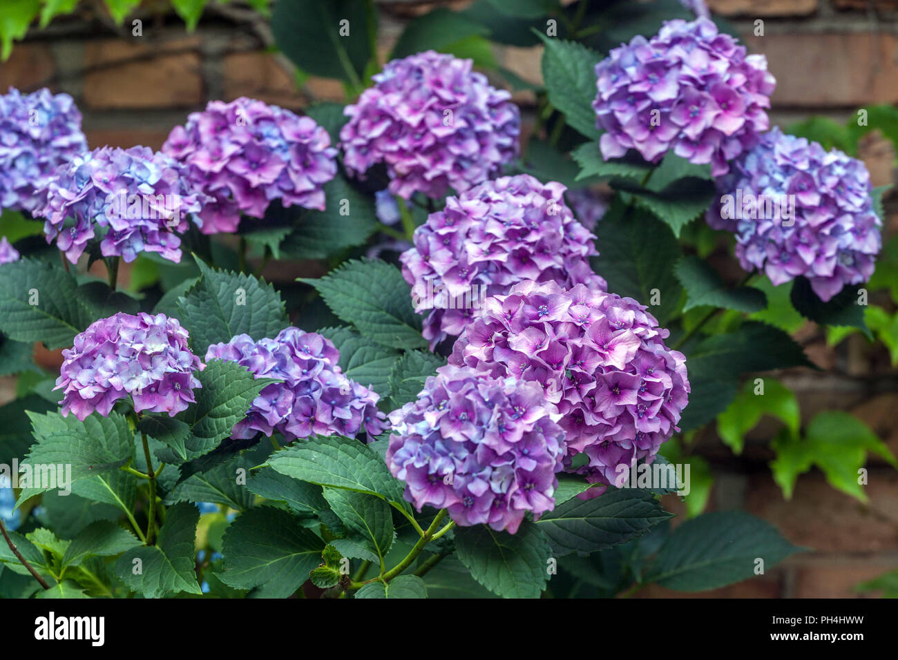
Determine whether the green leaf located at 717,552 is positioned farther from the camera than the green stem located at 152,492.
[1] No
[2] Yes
2

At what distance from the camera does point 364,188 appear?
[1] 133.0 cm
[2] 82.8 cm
1

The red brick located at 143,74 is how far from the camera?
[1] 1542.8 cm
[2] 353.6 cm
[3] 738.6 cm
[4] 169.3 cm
4

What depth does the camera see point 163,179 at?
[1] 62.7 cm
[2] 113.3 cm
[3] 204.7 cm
2

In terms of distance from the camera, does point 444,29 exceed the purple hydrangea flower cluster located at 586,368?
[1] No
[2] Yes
2

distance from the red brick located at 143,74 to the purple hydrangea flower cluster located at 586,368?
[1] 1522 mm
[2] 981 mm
2

